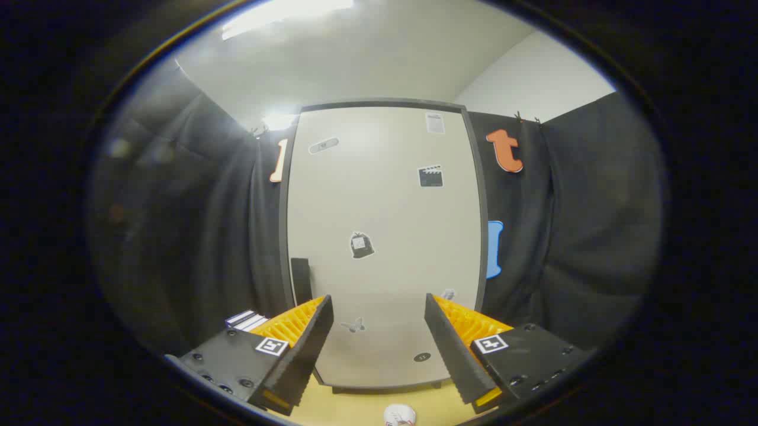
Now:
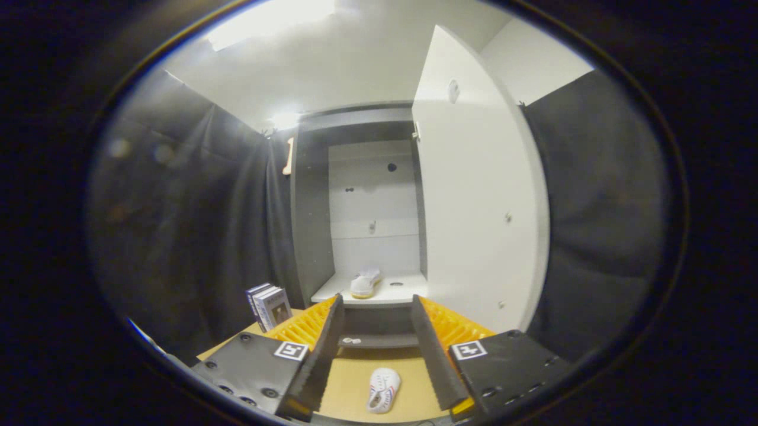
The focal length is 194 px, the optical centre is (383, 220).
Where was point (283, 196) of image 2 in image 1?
[269, 207]
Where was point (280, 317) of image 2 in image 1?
hidden
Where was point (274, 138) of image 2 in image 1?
[264, 139]
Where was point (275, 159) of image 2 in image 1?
[263, 163]
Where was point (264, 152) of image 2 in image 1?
[250, 154]
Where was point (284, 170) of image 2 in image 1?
[272, 177]
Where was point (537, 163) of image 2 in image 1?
moved
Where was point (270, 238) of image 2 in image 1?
[251, 252]
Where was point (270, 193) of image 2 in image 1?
[254, 202]
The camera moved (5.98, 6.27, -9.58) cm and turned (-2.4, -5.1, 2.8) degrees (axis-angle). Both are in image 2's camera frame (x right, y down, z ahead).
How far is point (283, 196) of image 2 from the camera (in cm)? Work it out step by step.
Match in image 1: (269, 207)
Lens distortion: too large to triangulate
Depth by eye ≈ 101.0 cm
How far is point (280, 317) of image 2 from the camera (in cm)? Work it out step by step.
Match in image 1: hidden, so can't triangulate
Depth by eye ≈ 62.6 cm
